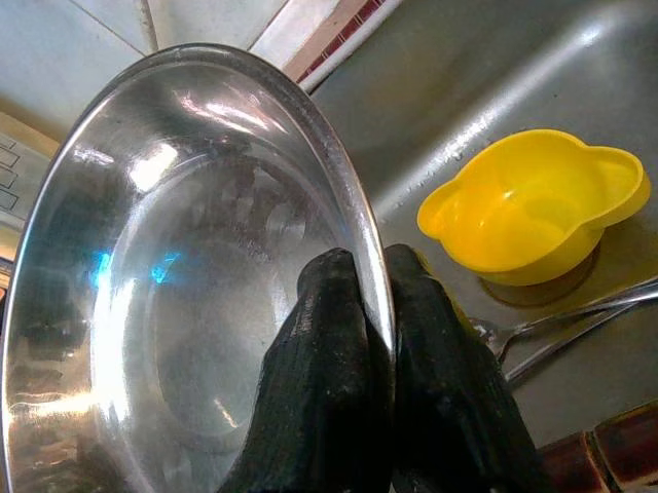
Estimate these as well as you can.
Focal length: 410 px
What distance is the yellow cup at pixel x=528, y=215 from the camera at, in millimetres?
296

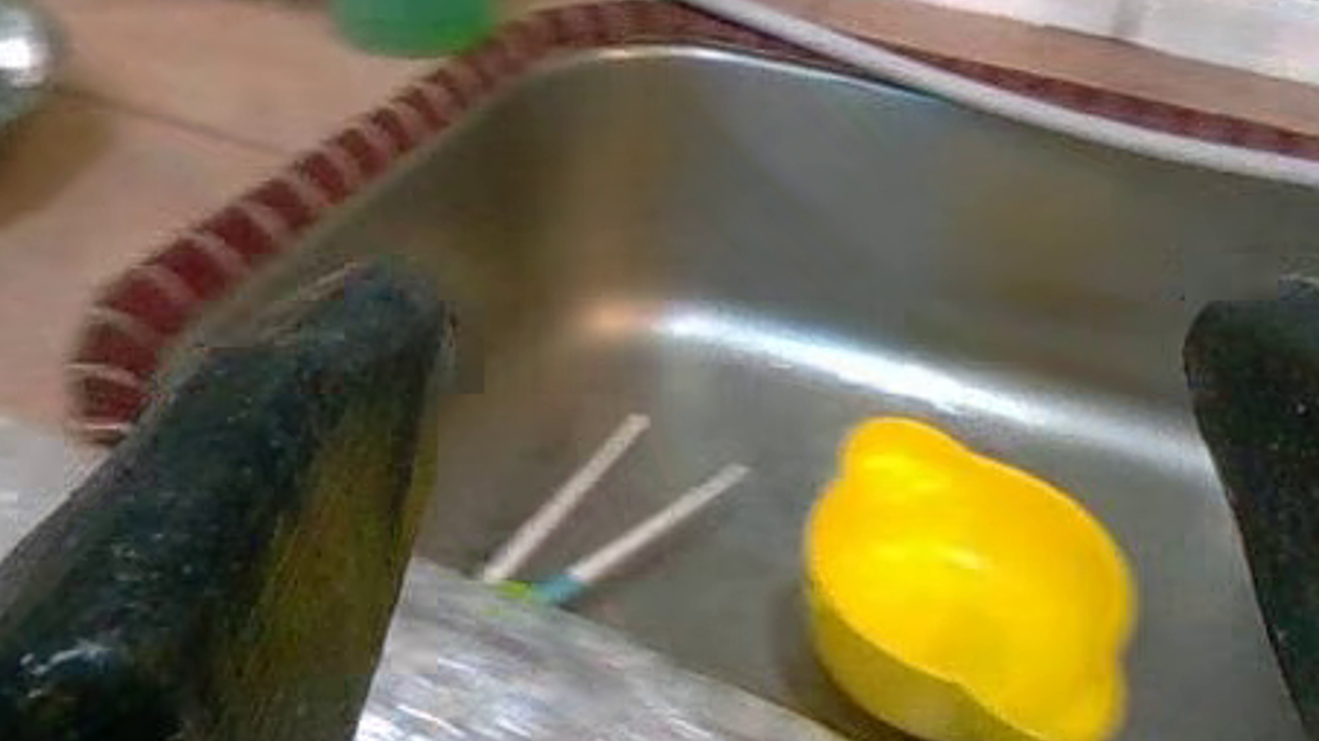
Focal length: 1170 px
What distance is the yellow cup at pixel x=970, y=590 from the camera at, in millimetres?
393

